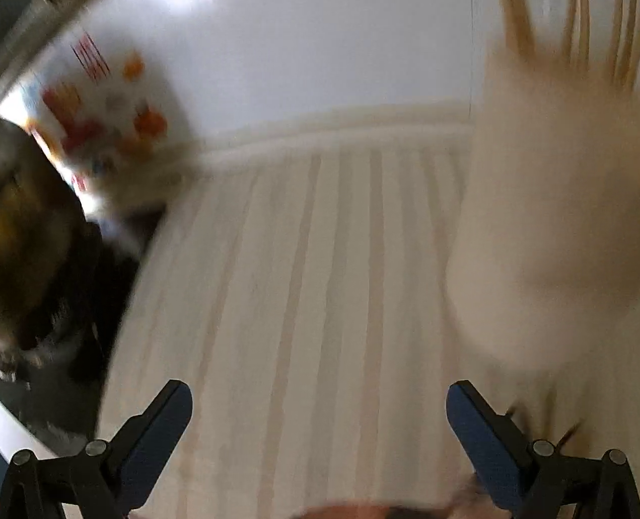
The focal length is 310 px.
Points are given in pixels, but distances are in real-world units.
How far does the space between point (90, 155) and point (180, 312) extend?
0.38 metres

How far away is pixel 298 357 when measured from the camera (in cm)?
25.6

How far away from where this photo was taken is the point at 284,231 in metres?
0.34

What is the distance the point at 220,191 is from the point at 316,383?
29.5 centimetres

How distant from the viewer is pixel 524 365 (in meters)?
0.20

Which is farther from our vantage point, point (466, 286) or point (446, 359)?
point (446, 359)

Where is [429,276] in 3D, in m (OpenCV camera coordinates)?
(0.102, 0.015, 0.274)

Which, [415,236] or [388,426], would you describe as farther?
[415,236]

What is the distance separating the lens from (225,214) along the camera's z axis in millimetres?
378

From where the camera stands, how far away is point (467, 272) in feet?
0.63

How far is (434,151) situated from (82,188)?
651mm

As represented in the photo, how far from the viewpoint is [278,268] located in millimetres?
313

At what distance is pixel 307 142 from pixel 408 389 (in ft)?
1.08

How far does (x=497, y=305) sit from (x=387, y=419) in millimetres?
121

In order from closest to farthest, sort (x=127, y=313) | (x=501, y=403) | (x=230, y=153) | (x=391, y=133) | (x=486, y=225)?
(x=486, y=225) → (x=501, y=403) → (x=127, y=313) → (x=391, y=133) → (x=230, y=153)

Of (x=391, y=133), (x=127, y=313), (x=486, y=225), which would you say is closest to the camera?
(x=486, y=225)

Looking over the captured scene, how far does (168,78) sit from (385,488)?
505mm

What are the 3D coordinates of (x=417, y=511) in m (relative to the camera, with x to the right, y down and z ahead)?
(0.075, 0.186, 0.164)

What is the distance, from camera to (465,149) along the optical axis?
36.0cm

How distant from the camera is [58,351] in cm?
29.5

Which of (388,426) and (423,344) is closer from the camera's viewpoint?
(388,426)

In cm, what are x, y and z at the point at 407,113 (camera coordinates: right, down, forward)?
(11.0, -18.9, 35.2)

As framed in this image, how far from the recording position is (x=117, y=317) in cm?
32.6
